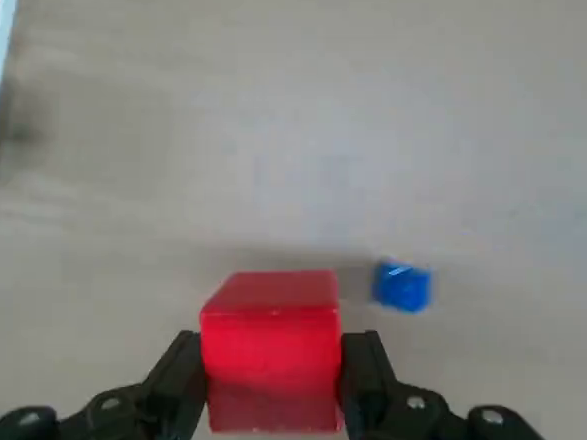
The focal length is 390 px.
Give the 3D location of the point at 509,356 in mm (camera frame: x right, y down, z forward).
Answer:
(181, 114, 316)

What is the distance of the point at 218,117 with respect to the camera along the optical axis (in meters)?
0.32

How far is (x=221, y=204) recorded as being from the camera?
0.33m

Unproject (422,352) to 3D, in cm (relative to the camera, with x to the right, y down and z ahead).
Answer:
(10.8, 11.1, 32.0)

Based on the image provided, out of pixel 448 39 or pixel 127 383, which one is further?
pixel 127 383

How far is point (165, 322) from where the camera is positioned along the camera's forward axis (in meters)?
0.33

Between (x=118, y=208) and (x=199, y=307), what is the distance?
10.8cm

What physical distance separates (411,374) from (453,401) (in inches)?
1.67

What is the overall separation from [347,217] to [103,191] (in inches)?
8.15

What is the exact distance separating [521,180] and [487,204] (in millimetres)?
34

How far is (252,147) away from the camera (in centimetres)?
32.2

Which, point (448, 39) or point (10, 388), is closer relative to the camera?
point (448, 39)

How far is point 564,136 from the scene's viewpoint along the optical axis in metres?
0.31

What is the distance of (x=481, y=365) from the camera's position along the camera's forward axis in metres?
0.32

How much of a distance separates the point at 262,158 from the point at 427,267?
16.4 cm

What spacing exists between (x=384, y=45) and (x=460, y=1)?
71mm

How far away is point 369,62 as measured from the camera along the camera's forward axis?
0.32 m

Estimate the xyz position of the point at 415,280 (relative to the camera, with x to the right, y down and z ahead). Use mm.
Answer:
(88, 44, 278)

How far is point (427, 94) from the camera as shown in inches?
12.34

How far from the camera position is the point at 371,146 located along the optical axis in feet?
1.04
